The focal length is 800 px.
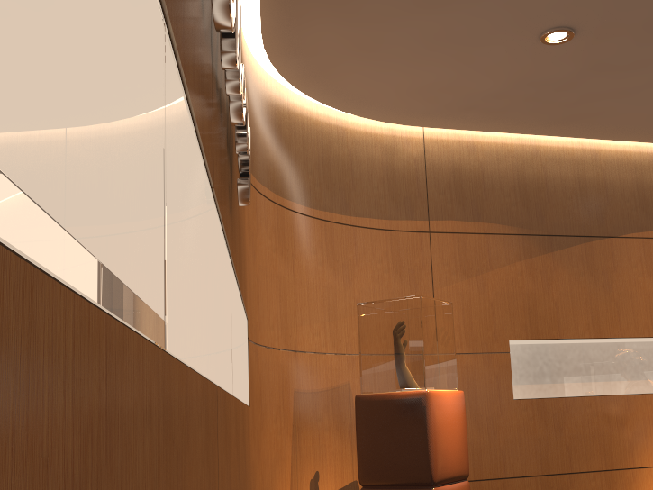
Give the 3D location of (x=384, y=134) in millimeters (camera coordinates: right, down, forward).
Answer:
(394, -748, 5458)

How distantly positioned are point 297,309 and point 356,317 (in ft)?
1.75

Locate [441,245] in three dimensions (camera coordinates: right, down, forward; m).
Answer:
(0.79, 0.00, 5.42)

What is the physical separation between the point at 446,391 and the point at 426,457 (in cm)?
40

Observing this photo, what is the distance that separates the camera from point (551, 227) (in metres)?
5.66

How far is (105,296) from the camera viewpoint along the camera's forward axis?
1.92 ft

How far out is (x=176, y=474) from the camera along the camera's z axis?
0.92 m

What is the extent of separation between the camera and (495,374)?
531 centimetres

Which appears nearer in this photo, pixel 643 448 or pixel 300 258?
pixel 300 258

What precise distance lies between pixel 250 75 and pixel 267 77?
1.04 feet

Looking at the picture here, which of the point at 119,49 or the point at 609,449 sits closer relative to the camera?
the point at 119,49

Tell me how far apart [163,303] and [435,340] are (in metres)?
3.49

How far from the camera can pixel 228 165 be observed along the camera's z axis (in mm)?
2327

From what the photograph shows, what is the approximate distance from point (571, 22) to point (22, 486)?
4.16 meters

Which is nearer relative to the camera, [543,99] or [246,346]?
[246,346]

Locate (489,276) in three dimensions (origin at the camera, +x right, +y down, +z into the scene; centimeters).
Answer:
(113, 22, 545)

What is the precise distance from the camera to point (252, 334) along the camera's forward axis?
3.97 m

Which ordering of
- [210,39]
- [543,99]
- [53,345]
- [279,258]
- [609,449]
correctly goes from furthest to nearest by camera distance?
[609,449] > [543,99] > [279,258] > [210,39] > [53,345]

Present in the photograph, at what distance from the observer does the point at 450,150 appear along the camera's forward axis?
18.4 ft

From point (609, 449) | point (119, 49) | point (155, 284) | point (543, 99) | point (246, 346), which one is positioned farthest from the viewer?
point (609, 449)

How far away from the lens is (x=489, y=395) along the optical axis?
5.27m

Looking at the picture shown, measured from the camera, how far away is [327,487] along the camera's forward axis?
15.1 ft

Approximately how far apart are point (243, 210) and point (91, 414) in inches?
121
